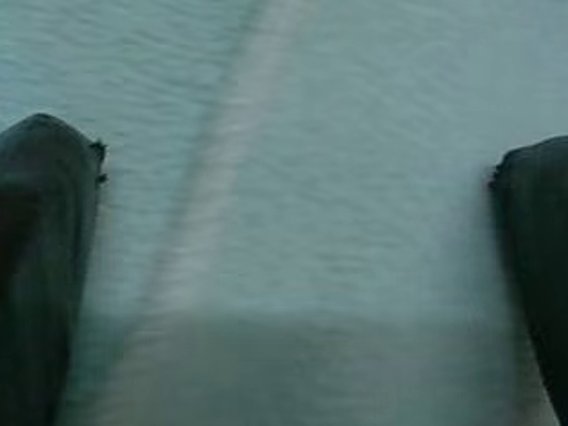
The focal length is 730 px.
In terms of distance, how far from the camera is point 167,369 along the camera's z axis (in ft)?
0.29

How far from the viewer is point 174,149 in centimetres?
10.0

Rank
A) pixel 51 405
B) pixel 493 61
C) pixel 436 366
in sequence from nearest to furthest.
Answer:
pixel 51 405 < pixel 436 366 < pixel 493 61

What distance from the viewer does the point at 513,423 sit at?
0.331ft

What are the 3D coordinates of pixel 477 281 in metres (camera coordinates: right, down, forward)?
(0.026, 0.009, 0.104)

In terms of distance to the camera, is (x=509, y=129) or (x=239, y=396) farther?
(x=509, y=129)

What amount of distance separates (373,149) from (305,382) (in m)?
0.03

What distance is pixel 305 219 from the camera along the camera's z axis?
0.10m

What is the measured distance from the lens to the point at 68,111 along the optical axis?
0.324 ft

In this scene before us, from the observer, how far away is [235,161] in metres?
0.10

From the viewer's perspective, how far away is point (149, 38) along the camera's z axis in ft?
0.34

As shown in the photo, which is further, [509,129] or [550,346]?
[509,129]

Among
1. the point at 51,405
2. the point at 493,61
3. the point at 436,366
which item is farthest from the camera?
the point at 493,61

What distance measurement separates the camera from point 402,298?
10.0 cm

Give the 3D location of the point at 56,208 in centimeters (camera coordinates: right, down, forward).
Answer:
(-2.4, 0.0, 7.7)

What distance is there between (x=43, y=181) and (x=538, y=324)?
60mm

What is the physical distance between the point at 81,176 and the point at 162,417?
0.03 m

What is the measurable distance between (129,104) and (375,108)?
36mm

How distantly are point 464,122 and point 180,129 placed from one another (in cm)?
4.4

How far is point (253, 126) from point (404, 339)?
3.5 cm

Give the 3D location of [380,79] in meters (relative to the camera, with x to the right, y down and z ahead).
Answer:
(0.015, -0.020, 0.110)

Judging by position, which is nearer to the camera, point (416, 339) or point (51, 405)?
point (51, 405)

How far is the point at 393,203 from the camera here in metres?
0.10
